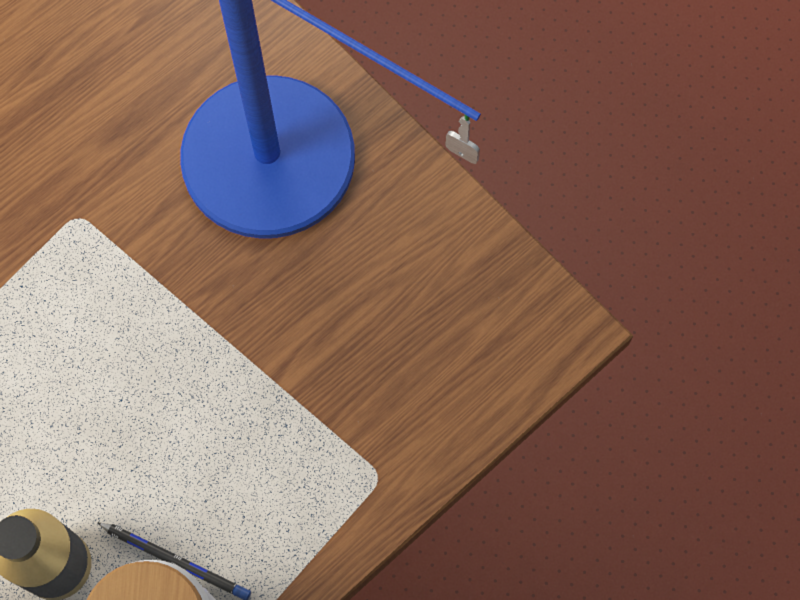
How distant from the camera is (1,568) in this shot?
1014 mm

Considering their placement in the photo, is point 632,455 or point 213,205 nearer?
point 213,205

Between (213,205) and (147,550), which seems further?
(213,205)

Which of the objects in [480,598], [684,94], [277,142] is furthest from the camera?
[684,94]

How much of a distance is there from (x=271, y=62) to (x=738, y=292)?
893mm

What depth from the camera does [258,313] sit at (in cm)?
117.6

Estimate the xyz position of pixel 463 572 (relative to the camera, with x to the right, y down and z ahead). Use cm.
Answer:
(7.8, 33.7, 180.4)

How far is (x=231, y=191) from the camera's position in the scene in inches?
47.04

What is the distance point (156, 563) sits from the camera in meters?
0.961

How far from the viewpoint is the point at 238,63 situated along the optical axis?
103.9 cm

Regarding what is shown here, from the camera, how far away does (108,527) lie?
1113 millimetres

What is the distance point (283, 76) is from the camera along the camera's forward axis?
1.231m

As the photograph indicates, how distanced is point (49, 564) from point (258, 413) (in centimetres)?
21.1

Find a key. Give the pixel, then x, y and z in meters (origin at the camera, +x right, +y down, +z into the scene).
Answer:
[463, 143], at (0.041, -0.102, 0.947)

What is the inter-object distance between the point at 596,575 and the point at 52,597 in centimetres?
88.3

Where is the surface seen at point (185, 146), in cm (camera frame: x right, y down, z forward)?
(-17.7, -12.7, 120.8)

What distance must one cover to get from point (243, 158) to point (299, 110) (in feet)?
0.206

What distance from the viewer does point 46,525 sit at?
101.8 cm
